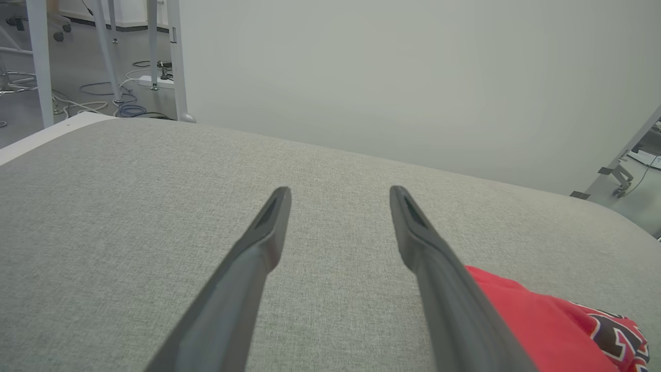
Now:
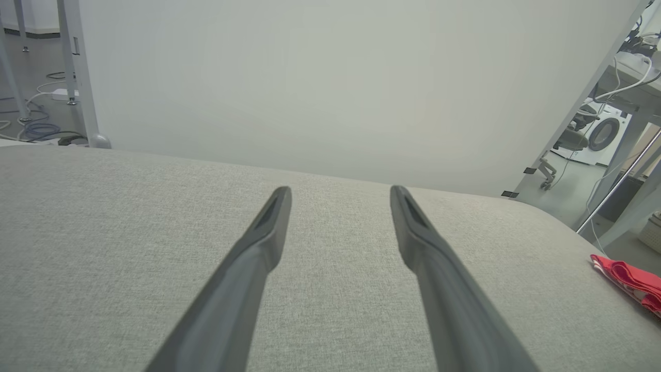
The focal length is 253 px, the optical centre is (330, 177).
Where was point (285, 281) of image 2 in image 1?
[368, 243]
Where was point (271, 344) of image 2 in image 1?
[363, 290]
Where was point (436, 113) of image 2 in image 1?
[505, 104]
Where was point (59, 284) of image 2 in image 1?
[192, 224]
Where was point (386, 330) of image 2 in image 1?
hidden
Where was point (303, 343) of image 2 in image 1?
[389, 293]
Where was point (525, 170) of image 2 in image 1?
[601, 170]
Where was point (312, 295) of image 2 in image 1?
[393, 257]
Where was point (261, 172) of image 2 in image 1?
[333, 151]
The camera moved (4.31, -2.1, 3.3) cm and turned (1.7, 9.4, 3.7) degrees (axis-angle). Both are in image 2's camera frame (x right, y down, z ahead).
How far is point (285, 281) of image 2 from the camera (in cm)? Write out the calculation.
Same point in image 1: (368, 243)
Lens distortion: small
Without the rotation = (368, 243) rotated by (-1.7, -9.4, -3.7) degrees = (331, 249)
Shift in x = 331 - 285 = 46 px
Pixels from centre = 331 - 330 = 1 px
Depth = (focal length · move right - pixels from centre · move ahead) / shift = (253 · 4.31 - 1 · 3.3) / 46 = (1090.43 - 3.3) / 46 = 1087.13 / 46 = 23.6 cm
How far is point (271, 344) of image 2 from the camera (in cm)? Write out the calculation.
Same point in image 1: (363, 290)
Lens distortion: small
Without the rotation = (363, 290) rotated by (-1.7, -9.4, -3.7) degrees = (329, 297)
Shift in x = 329 - 271 = 58 px
Pixels from centre = 329 - 330 = -1 px
Depth = (focal length · move right - pixels from centre · move ahead) / shift = (253 · 4.31 - (-1) · 3.3) / 58 = (1090.43 - (-3.3)) / 58 = 1093.73 / 58 = 18.9 cm
